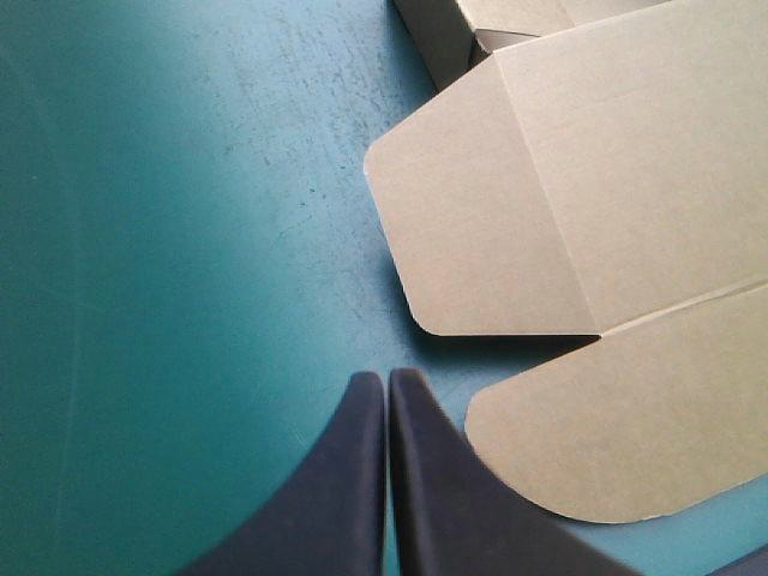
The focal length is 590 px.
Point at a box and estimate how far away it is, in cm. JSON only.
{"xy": [577, 191], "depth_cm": 35.1}
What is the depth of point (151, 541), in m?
0.34
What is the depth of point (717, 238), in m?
0.35
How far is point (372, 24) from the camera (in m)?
0.52
